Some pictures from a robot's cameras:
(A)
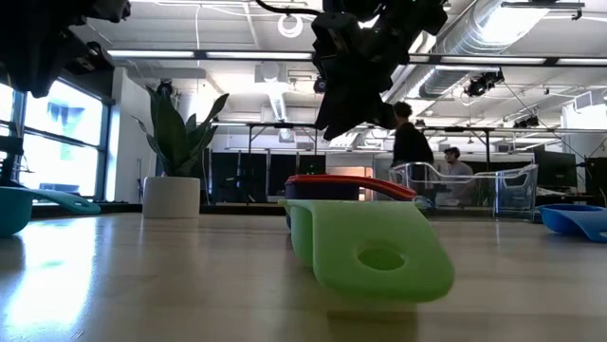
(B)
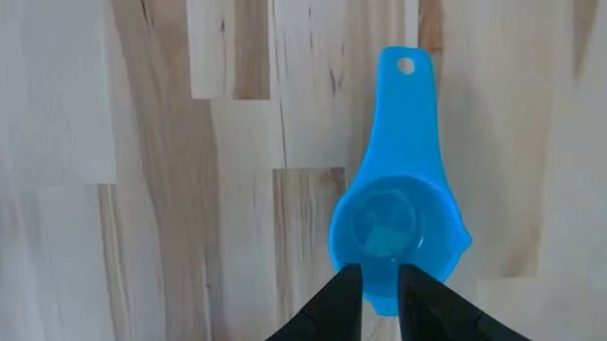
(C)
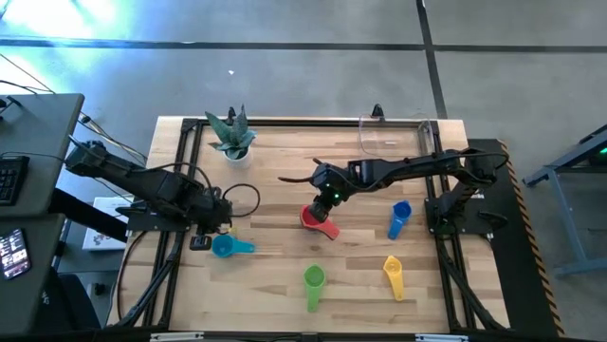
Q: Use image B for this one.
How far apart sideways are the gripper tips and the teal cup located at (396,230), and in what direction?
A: right: 0.8 inches
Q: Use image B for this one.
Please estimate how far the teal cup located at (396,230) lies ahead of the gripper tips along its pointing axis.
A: about 5.0 inches
